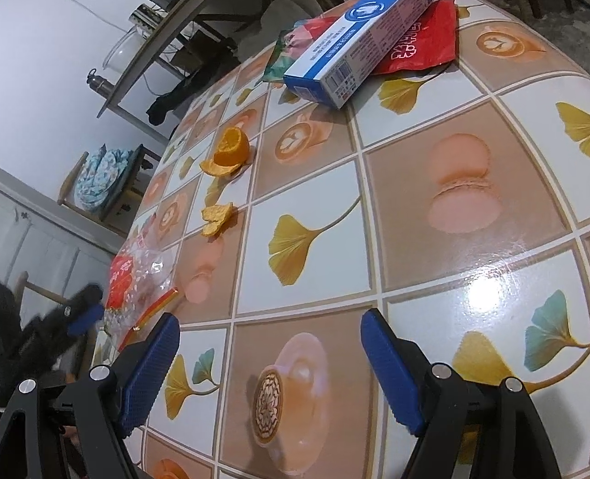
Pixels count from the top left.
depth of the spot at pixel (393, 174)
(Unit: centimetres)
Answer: 14.7cm
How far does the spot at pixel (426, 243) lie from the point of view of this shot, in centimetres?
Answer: 11.8cm
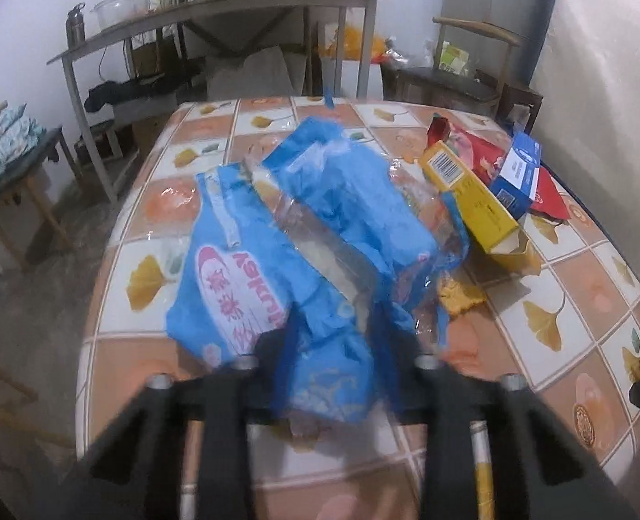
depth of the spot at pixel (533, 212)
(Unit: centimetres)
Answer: 27.0cm
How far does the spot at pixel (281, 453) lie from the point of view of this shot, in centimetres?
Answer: 13.0cm
